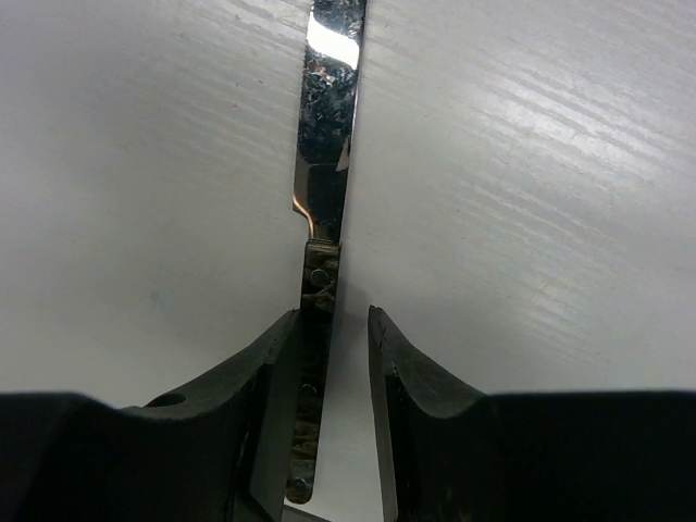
The camera's distance to the surface at [467, 258] comes out to 14.9 cm.
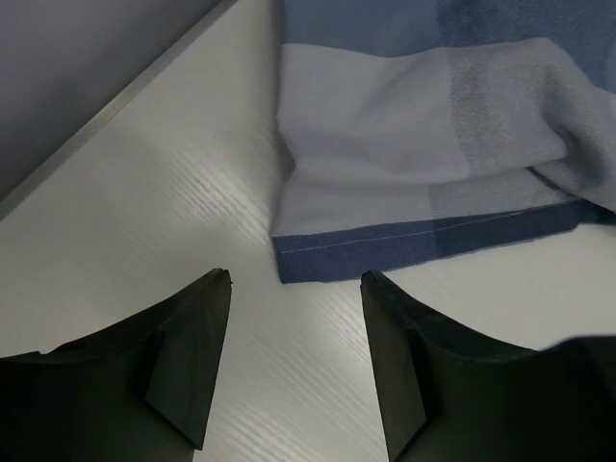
The camera's distance to the surface at [277, 253] comes out to 23.7 cm.
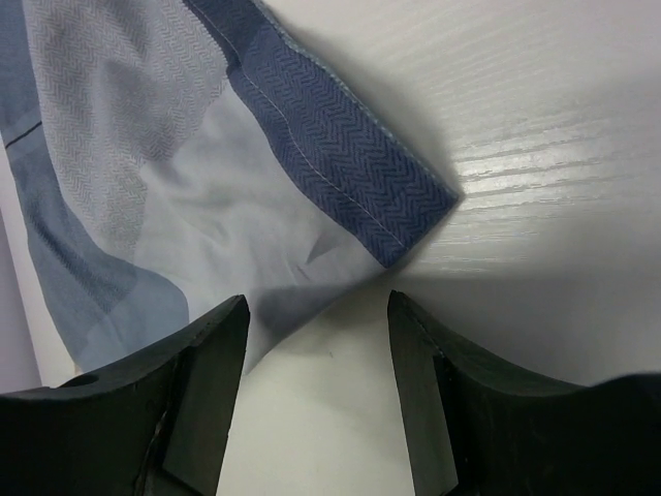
The camera's distance to the surface at [343, 54] comes out to 13.9 cm.
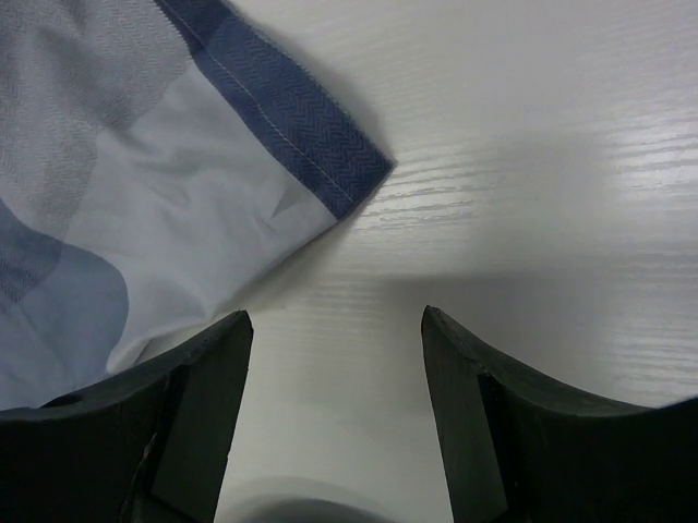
The camera's distance to the surface at [563, 357] comes out to 15.8 cm.
